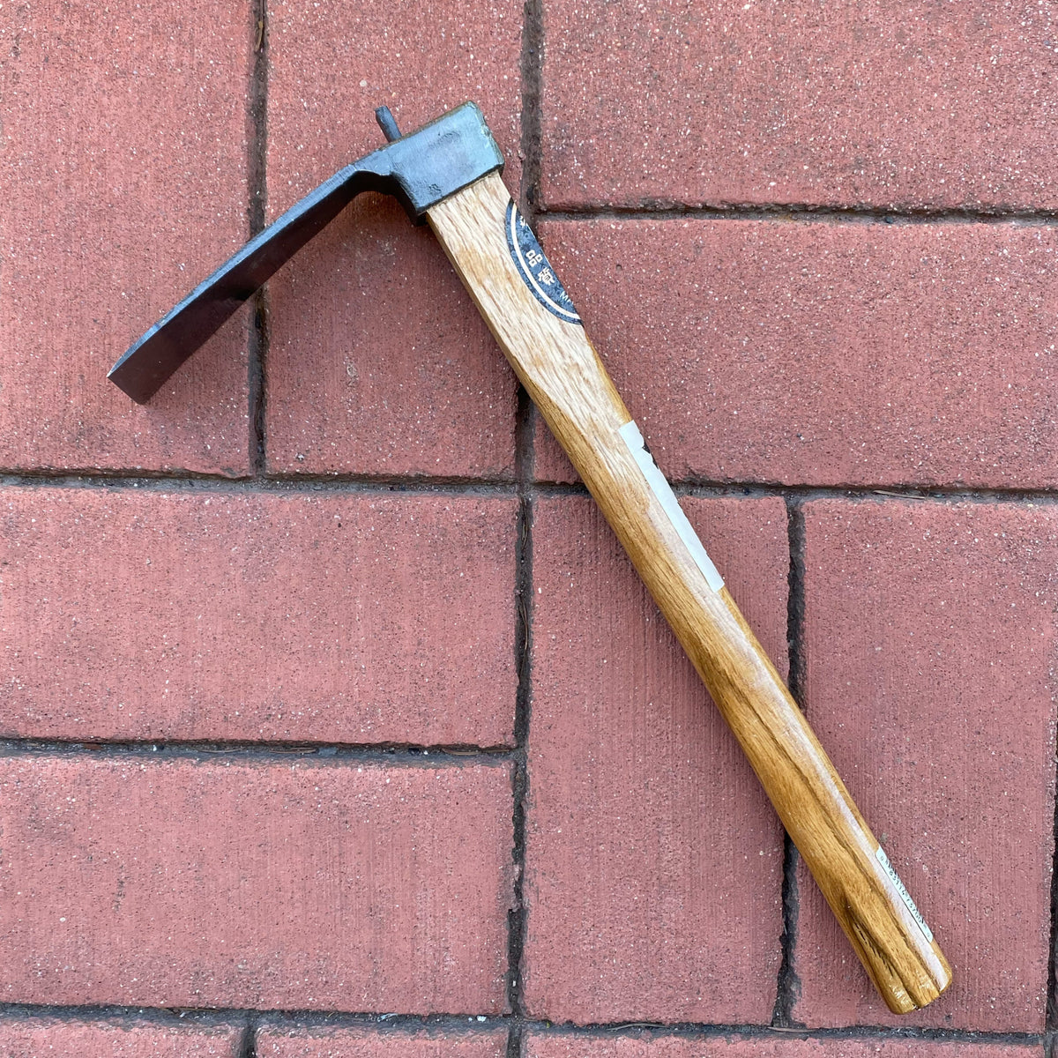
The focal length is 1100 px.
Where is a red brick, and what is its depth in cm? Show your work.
Pixel: (644, 785)
Edge pixels: (588, 502), (651, 1017)
Size in the image = sqrt((651 - 588)^2 + (1017 - 502)^2) = 519 px
Real size: about 20.7 cm
Distance = focal length * real size / size in the image = 1100 * 20.7 / 519 = 43.9 cm
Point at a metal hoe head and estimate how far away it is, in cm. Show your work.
Pixel: (279, 242)
Edge pixels: (107, 376), (481, 115)
Size in the image = sqrt((481 - 107)^2 + (376 - 115)^2) = 456 px
Real size: about 15.9 cm
Distance = focal length * real size / size in the image = 1100 * 15.9 / 456 = 38.4 cm
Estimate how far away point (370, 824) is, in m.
0.439
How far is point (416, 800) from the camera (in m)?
0.440
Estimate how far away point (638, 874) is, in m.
0.438
